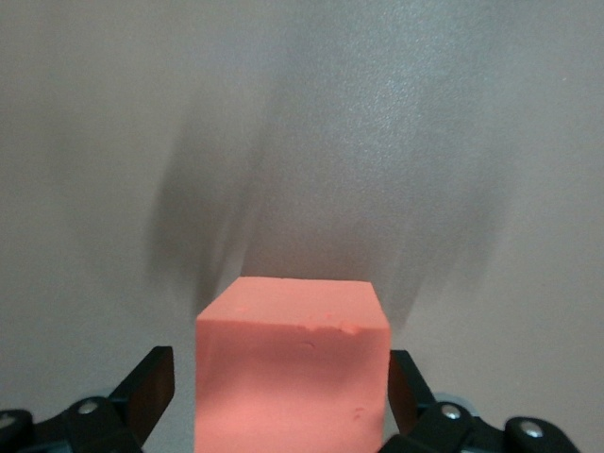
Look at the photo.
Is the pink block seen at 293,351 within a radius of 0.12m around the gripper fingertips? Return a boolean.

true

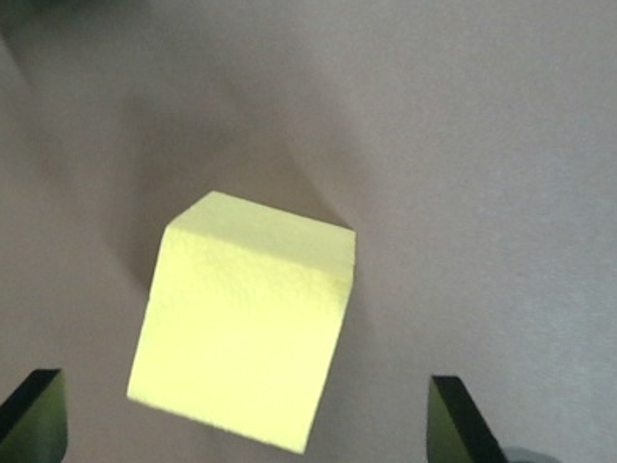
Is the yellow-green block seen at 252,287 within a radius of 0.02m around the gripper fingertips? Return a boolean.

false

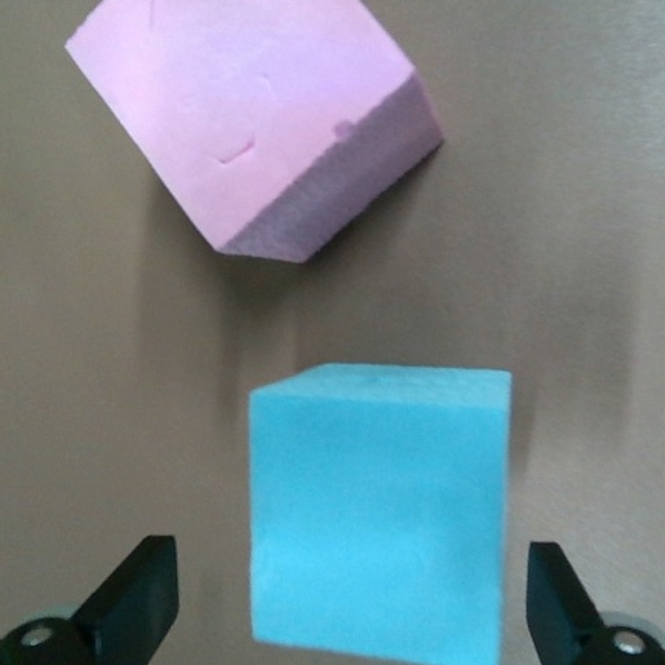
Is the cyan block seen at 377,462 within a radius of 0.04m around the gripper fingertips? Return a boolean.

false

